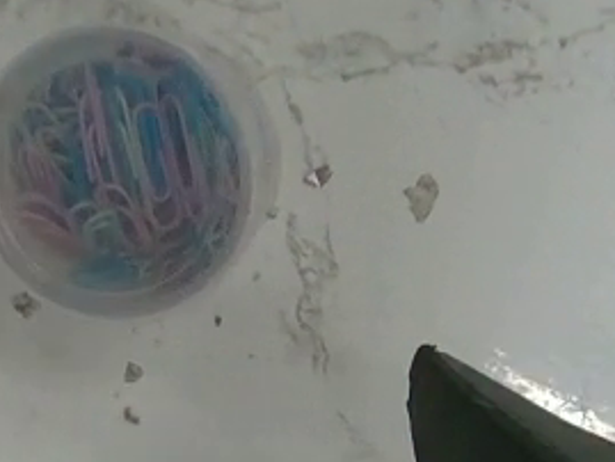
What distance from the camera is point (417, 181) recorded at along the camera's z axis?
0.221 meters

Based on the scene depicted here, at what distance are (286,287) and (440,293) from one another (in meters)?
0.037

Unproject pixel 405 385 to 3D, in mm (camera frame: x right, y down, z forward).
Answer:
(24, 38, 228)

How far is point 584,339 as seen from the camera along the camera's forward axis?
224 mm

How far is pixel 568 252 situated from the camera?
22.1 centimetres

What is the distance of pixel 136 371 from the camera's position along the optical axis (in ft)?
0.761

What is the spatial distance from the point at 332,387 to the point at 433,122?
0.070 meters

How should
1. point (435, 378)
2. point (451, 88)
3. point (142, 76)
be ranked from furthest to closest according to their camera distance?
point (451, 88) → point (142, 76) → point (435, 378)

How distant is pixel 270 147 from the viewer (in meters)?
0.222

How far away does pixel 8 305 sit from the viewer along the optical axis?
23.2cm

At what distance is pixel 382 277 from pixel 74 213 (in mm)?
78

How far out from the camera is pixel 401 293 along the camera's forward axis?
225mm

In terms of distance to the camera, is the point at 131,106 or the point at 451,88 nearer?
the point at 131,106

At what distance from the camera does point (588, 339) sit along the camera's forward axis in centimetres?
22.4

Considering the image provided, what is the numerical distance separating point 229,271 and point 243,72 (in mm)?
49

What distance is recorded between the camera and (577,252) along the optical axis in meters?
0.221

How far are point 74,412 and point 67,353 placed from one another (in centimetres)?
1.7

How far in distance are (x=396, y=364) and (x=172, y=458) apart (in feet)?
0.210

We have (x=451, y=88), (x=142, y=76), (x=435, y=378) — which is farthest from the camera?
(x=451, y=88)

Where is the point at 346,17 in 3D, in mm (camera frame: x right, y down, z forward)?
(8, -50, 218)

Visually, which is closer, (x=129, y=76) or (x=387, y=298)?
(x=129, y=76)

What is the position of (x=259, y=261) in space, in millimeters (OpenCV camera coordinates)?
(-13, 8, 226)

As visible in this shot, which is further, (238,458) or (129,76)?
(238,458)
